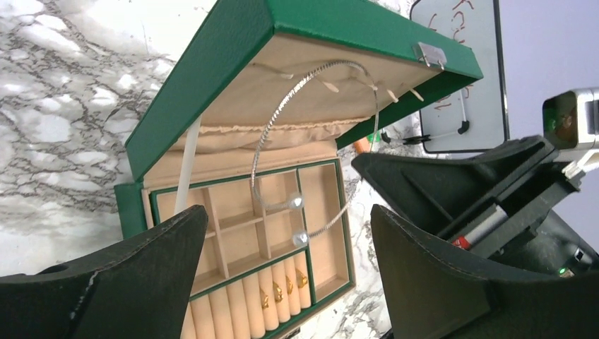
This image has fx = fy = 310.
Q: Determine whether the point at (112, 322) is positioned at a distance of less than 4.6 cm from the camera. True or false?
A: false
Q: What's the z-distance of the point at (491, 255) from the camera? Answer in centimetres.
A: 19.7
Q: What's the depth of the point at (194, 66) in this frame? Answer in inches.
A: 5.2
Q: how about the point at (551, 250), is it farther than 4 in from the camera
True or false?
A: true
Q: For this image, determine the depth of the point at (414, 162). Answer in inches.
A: 8.7
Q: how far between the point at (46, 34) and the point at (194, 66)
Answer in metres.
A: 0.183
